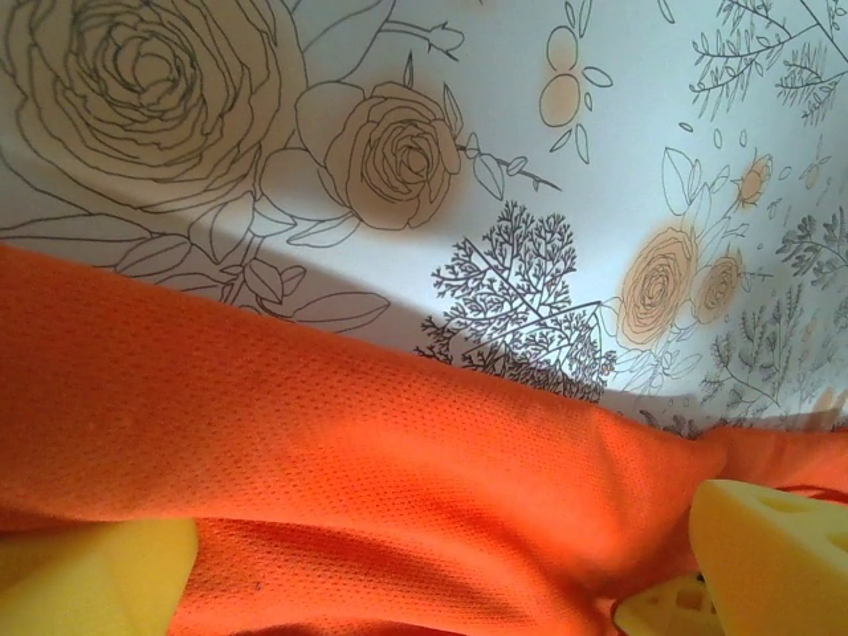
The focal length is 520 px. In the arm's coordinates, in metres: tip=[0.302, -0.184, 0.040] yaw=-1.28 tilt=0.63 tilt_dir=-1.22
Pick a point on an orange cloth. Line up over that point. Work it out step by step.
Orange cloth: at (372, 490)
Going straight down, the gripper lands at: (386, 456)
Gap right in the image ≈ -0.003 m
Gap up in the image ≈ -0.007 m
Image right, in the arm's axes = (cos(yaw), sin(yaw)) = (cos(-1.28), sin(-1.28)) = (0.287, -0.958)
Image up, in the arm's axes = (-sin(yaw), cos(yaw)) = (0.958, 0.287)
Move = gap right × image right + gap up × image up = -0.003 × (0.287, -0.958) + (-0.007) × (0.958, 0.287) = (-0.008, 0.001) m
New position = tip + move = (0.302, -0.184) + (-0.008, 0.001) = (0.294, -0.183) m
Distance to move = √((-0.008)² + 0.001²) = 0.008 m
Already lined up (within 0.02 m)? 0.008 < 0.02, so yes
